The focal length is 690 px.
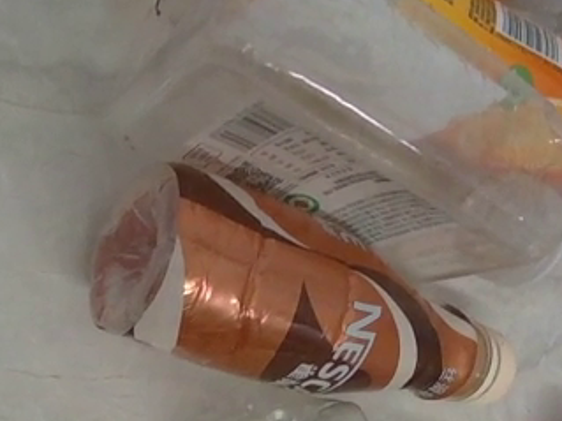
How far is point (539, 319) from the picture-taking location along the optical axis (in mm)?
326

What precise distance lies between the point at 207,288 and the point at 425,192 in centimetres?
7.3

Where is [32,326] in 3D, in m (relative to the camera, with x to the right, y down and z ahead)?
(-0.082, 0.038, 0.220)

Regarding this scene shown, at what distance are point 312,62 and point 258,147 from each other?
0.126ft

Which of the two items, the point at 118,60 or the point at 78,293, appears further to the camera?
the point at 118,60

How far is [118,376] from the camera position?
0.757ft

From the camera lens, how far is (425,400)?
0.288 metres

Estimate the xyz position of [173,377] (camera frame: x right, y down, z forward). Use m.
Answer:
(-0.038, 0.059, 0.240)

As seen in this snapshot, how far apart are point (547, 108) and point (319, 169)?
8.1cm

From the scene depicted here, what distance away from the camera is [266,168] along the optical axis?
22.5cm

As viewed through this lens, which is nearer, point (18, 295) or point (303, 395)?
point (18, 295)

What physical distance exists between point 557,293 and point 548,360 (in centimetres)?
3.2

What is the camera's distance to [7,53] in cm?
23.2

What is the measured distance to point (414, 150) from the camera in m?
0.199

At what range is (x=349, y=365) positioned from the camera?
21.5 cm

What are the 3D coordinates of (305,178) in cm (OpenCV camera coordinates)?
(0.8, -1.0, 22.7)

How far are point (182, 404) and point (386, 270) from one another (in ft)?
0.279

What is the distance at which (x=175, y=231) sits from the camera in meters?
0.182

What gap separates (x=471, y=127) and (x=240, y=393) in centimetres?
12.2

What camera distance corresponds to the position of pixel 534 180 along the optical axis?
0.224m

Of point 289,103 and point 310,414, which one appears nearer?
point 289,103

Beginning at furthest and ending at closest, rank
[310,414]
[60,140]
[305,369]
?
[310,414] > [60,140] > [305,369]

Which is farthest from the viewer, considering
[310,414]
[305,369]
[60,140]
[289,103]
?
[310,414]
